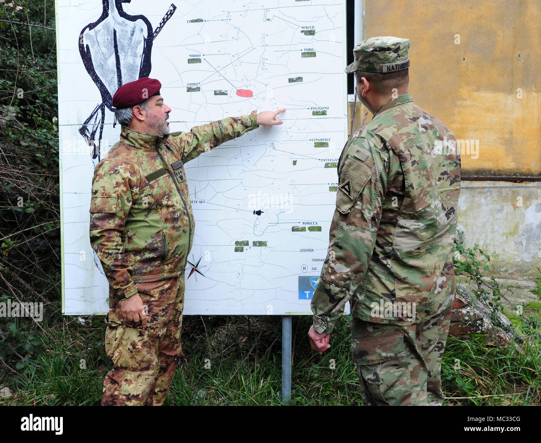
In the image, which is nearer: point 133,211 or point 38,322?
point 133,211

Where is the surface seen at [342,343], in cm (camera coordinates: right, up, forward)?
(54, -92, 335)

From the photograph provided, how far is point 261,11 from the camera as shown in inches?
112

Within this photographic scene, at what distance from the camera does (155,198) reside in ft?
8.11

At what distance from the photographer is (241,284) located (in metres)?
2.94

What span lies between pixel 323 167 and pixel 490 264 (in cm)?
356

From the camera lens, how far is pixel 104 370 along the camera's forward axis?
3.31 meters

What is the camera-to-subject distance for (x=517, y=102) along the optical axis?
5.24 metres

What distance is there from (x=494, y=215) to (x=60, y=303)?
478cm

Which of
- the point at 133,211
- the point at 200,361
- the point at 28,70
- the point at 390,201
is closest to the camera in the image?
the point at 390,201

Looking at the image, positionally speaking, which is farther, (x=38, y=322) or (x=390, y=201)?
(x=38, y=322)

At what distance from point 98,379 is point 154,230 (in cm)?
141

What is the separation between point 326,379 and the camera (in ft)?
10.3

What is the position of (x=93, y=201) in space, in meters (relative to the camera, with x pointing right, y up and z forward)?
(-0.92, 0.10, 2.33)

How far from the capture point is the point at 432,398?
2227 mm

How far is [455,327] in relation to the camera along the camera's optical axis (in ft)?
11.0

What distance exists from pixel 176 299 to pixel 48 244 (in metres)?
2.11

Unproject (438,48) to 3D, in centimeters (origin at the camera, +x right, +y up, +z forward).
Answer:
(195, 199, 515)

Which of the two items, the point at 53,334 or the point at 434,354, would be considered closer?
the point at 434,354

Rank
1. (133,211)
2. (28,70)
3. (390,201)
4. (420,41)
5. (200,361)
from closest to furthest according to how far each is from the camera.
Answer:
(390,201) < (133,211) < (200,361) < (28,70) < (420,41)

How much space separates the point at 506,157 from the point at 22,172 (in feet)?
16.8

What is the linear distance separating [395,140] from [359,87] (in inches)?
14.6

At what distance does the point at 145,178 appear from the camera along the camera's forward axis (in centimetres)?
245
